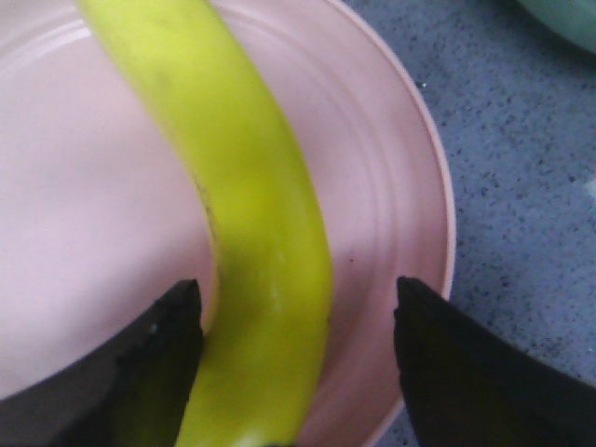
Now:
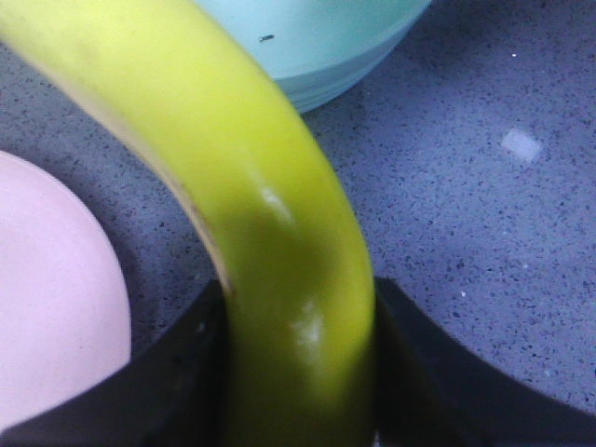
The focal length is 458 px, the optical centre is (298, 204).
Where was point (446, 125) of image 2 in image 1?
out of view
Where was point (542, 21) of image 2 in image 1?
out of view
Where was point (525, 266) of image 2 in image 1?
out of view
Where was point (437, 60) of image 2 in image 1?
out of view
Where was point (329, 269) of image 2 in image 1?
moved
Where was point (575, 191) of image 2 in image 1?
out of view
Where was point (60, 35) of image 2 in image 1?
moved
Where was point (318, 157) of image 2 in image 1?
moved
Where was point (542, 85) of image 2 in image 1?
out of view
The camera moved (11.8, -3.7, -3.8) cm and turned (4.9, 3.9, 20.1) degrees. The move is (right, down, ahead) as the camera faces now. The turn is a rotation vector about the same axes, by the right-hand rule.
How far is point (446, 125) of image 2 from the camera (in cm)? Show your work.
Same point in image 1: out of view, so can't triangulate
Depth by eye ≈ 27.0 cm
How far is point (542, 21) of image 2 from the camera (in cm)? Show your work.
Same point in image 1: out of view, so can't triangulate
Depth by eye ≈ 30.5 cm
